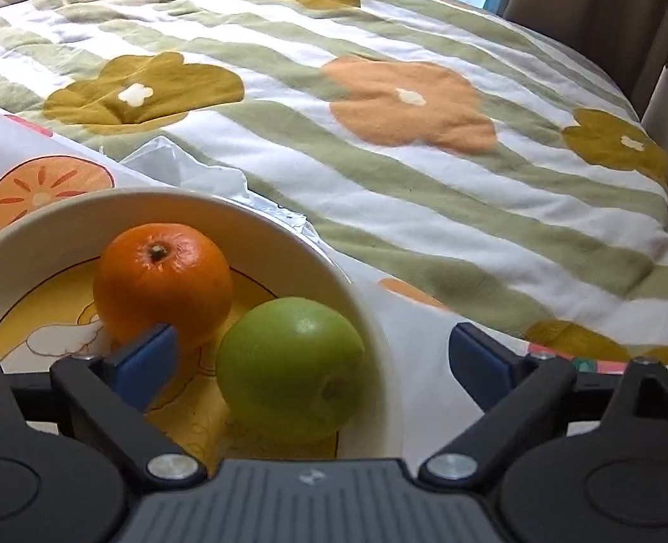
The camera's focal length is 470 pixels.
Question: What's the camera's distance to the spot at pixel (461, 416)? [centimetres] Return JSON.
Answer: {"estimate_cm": 20.8}

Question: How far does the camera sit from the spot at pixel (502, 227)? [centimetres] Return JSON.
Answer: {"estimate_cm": 55.0}

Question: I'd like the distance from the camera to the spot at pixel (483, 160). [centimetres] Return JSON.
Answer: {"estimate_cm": 63.5}

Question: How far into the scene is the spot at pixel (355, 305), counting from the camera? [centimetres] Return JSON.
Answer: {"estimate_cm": 19.3}

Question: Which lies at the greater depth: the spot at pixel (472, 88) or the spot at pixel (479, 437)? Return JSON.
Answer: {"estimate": "spot at pixel (472, 88)"}

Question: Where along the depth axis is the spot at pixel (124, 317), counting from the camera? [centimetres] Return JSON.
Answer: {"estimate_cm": 17.2}

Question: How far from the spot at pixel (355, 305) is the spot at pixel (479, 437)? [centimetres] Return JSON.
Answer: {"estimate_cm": 12.5}

